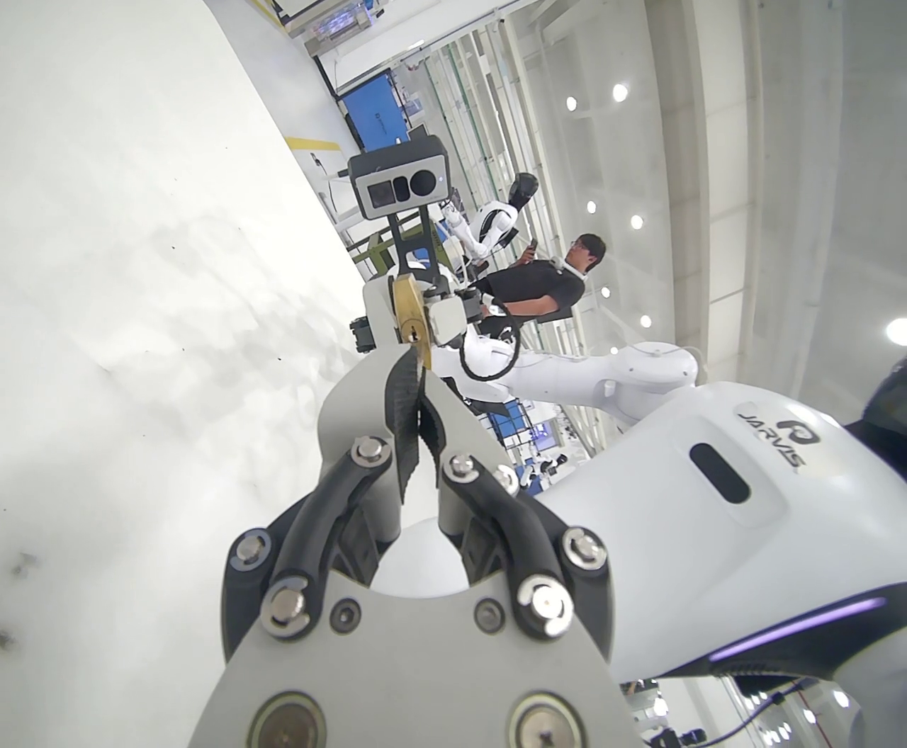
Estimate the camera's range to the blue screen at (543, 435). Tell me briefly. It's 213.6 inches away.
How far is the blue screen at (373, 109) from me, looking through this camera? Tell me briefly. About 183.1 inches.
